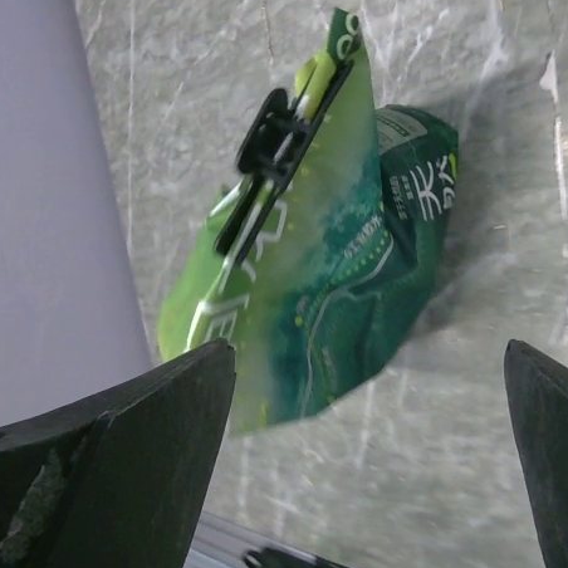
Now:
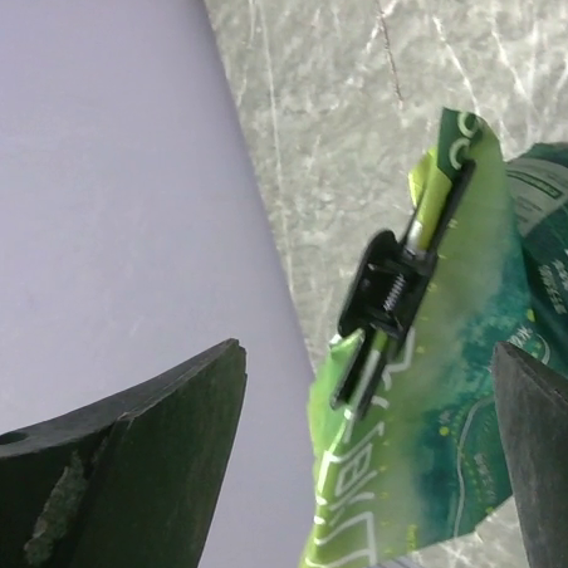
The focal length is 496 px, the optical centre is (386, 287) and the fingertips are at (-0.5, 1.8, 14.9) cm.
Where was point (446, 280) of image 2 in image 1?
[317, 167]
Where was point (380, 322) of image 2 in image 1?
[268, 170]
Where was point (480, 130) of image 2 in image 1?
[359, 37]
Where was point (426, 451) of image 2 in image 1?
[282, 337]
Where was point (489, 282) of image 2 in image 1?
[352, 173]
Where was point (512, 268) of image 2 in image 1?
[371, 164]
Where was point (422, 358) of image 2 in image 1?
[290, 236]
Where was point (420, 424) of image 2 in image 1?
[279, 309]
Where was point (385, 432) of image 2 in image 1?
[249, 307]
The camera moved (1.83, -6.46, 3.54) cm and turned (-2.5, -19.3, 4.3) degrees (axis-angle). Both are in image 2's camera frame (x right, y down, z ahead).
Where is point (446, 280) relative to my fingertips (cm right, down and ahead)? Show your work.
Match in image 1: (317, 167)
Lens distortion: small
With the camera's turn undone = (317, 167) rotated by (2.5, 19.3, -4.3) degrees = (476, 142)
Disparity in y = 142 − 280 = -138 px
Pixels from centre = 142 − 287 = -145 px
Depth = (focal length × move down − pixels from centre × move ahead) / disparity = (496 × (-6.46) − (-145) × 3.54) / (-138) = (-3204.16 − (-513.3)) / (-138) = -2690.86 / (-138) = 19.5 cm
Right of the camera = (x − centre x) × depth / focal length = (446 − 386) × 19.5 / 496 = 2.4 cm
Down from the camera = (y − centre y) × depth / focal length = (280 − 287) × 19.5 / 496 = -0.3 cm
Offset = (right, down, depth) − fingertips = (2.4, -0.3, 19.5) − (-0.5, 1.8, 14.9) = (2.9, -2.1, 4.6) cm
Would the fingertips close on that exact spot? no
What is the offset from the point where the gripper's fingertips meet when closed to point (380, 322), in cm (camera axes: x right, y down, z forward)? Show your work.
Match in image 1: (268, 170)
Lens distortion: small
With the camera's turn undone = (268, 170) rotated by (2.5, 19.3, -4.3) degrees = (428, 153)
Disparity in y = 153 − 322 = -169 px
Pixels from centre = 153 − 287 = -134 px
Depth = (focal length × move down − pixels from centre × move ahead) / disparity = (496 × (-6.46) − (-134) × 3.54) / (-169) = (-3204.16 − (-474.36)) / (-169) = -2729.8 / (-169) = 16.2 cm
Right of the camera = (x − centre x) × depth / focal length = (380 − 386) × 16.2 / 496 = -0.2 cm
Down from the camera = (y − centre y) × depth / focal length = (322 − 287) × 16.2 / 496 = 1.1 cm
Offset = (right, down, depth) − fingertips = (-0.2, 1.1, 16.2) − (-0.5, 1.8, 14.9) = (0.3, -0.7, 1.3) cm
Would the fingertips close on that exact spot? maybe
